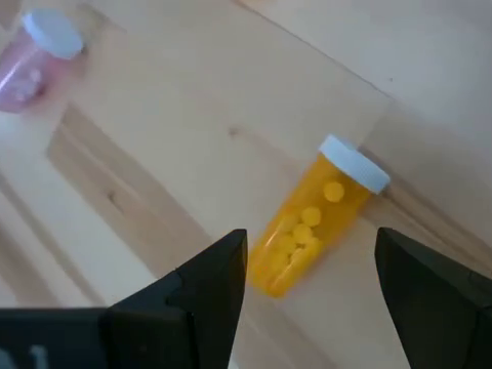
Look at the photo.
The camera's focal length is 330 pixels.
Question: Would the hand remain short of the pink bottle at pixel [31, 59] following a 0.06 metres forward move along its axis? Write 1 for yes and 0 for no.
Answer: 1

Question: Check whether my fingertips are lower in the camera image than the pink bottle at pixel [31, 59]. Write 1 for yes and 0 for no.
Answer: 1

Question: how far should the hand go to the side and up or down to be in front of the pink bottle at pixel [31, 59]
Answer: 0.154 metres to the left, then 0.058 metres up

